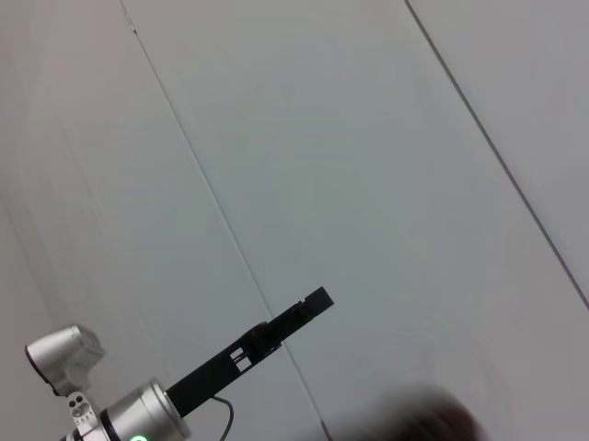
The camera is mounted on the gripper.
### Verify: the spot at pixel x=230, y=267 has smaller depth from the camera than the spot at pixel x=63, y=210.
yes

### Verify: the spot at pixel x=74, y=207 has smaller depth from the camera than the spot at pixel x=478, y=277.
no

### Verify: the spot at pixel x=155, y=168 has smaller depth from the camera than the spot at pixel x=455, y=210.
no

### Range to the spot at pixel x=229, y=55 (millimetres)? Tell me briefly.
About 745 millimeters.

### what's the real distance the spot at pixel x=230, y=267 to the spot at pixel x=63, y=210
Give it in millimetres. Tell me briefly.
Roughly 400 millimeters.

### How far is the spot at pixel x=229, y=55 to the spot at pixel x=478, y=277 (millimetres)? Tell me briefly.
Close to 427 millimeters.

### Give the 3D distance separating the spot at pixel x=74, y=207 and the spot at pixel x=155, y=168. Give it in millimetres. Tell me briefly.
roughly 229 millimeters

